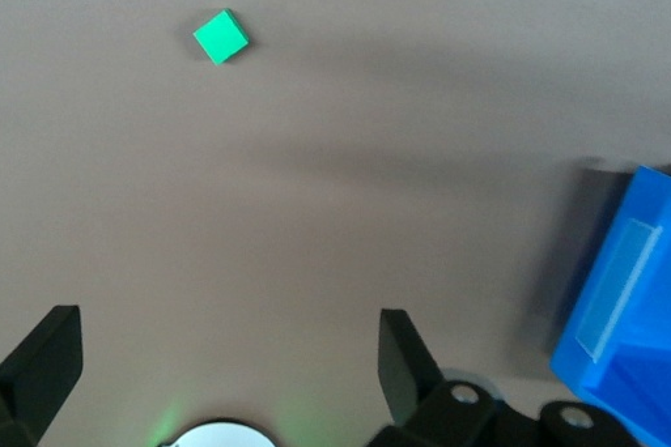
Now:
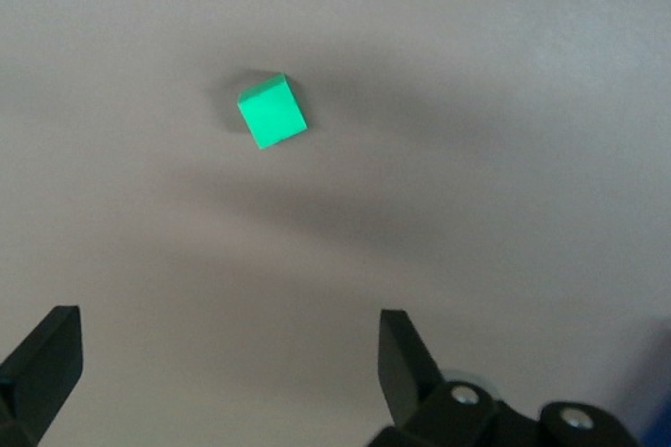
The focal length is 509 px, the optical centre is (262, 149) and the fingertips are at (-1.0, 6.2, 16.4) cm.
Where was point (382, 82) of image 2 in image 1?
[301, 1]
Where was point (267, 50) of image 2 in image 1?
out of view
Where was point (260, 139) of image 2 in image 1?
[215, 56]
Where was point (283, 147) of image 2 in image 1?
[234, 61]
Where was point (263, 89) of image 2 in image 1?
[210, 19]
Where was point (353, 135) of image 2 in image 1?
[288, 44]
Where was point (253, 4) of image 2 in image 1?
out of view
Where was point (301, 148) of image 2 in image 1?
[250, 61]
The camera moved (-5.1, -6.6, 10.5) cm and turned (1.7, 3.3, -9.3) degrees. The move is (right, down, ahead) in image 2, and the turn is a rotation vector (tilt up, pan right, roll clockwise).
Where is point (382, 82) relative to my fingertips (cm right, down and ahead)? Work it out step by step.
Same point in image 1: (301, 1)
Lens distortion: small
With the camera's turn undone = (301, 1) rotated by (-1.7, -3.3, 9.3) degrees = (293, 24)
Shift in x = 293 - 382 = -89 px
Pixels from centre = 293 - 262 = 31 px
Depth = (focal length * move right - pixels from centre * move ahead) / shift = (509 * (-5.1) - 31 * 10.5) / (-89) = (-2595.9 - 325.5) / (-89) = -2921.4 / (-89) = 32.8 cm
Right of the camera = (x - centre x) * depth / focal length = (382 - 262) * 32.8 / 509 = 7.7 cm
Down from the camera = (y - centre y) * depth / focal length = (82 - 149) * 32.8 / 509 = -4.3 cm
Offset = (right, down, depth) - fingertips = (7.7, -4.3, 32.8) - (-1.0, 6.2, 16.4) = (8.7, -10.5, 16.4) cm
Between the fingers? no
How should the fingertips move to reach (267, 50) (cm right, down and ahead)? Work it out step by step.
Same point in image 1: out of view, so can't triangulate
Estimated depth ~ 33.1 cm
Right of the camera = (x - centre x) * depth / focal length = (267 - 262) * 33.1 / 509 = 0.3 cm
Down from the camera = (y - centre y) * depth / focal length = (50 - 149) * 33.1 / 509 = -6.4 cm
Offset = (right, down, depth) - fingertips = (0.3, -6.4, 33.1) - (-1.0, 6.2, 16.4) = (1.3, -12.6, 16.7) cm
Between the fingers? no
